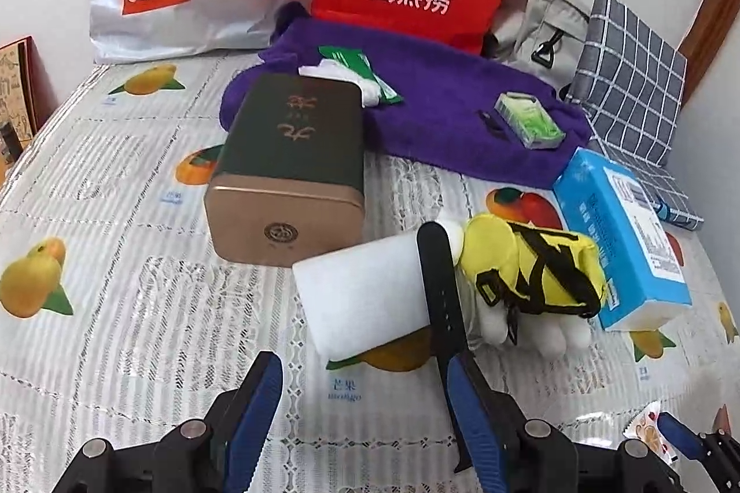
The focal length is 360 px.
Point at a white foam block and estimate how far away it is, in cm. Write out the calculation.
Position in the image: (356, 295)
Edge pixels: (306, 315), (422, 281)
Apparent size = sqrt((422 - 306)^2 + (315 - 281)^2) = 121 px
True size ≈ 6.0 cm
Distance = focal length * true size / apparent size = 360 * 6.0 / 121 = 17.9 cm
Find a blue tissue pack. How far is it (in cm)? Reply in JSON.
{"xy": [622, 237], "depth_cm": 21.8}
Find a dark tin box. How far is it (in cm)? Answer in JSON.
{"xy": [292, 179], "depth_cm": 16.4}
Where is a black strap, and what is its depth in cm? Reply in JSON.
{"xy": [442, 298], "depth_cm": 18.2}
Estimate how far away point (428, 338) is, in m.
0.203
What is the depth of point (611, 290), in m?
0.229
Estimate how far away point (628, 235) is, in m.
0.217
